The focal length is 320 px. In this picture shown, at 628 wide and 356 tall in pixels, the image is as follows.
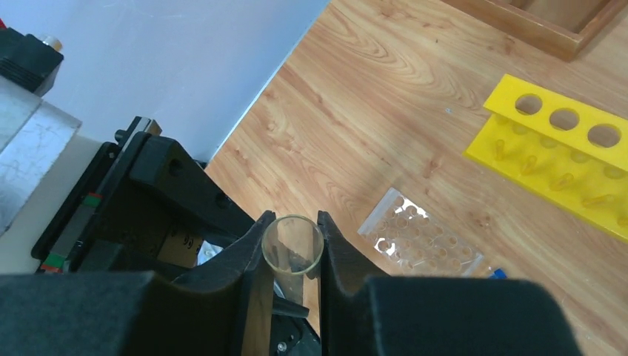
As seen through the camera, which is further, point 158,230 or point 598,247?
point 598,247

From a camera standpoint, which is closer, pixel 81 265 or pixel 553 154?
pixel 81 265

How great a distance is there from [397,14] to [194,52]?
0.325m

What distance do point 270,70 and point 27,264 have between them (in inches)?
22.62

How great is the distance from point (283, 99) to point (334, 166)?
162mm

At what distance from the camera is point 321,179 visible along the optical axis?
500 millimetres

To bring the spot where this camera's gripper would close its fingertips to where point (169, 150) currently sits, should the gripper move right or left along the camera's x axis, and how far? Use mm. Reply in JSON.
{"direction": "left", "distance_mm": 51}

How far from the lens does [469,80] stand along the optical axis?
1.370ft

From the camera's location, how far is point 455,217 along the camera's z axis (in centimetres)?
40.0

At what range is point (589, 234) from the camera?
13.22 inches

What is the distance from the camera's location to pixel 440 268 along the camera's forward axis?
1.303 feet

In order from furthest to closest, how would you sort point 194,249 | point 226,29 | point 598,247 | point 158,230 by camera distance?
point 226,29, point 598,247, point 194,249, point 158,230

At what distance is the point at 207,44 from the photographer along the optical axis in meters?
0.517

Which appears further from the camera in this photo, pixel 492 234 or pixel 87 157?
pixel 492 234

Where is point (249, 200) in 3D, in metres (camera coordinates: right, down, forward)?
(-0.109, 0.043, 0.562)

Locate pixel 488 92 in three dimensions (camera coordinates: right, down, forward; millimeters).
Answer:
(227, -107, 405)

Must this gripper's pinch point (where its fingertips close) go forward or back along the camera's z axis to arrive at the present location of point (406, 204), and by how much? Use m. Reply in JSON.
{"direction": "forward", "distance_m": 0.279}

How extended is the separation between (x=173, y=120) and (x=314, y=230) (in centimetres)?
54.4

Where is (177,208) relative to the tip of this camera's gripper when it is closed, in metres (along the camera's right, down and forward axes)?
(-0.054, -0.005, -0.007)

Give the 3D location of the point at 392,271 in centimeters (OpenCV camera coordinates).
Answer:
(10.8, 12.7, 42.5)

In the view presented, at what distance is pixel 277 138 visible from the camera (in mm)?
553

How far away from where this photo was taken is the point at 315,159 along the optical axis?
1.672 ft

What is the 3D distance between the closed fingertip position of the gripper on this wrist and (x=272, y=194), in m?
0.395

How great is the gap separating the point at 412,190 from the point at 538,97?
179 millimetres

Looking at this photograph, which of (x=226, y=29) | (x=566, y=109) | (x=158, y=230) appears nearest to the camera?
(x=158, y=230)

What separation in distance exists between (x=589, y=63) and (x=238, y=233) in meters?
0.435

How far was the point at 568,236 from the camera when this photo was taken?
34.4 centimetres
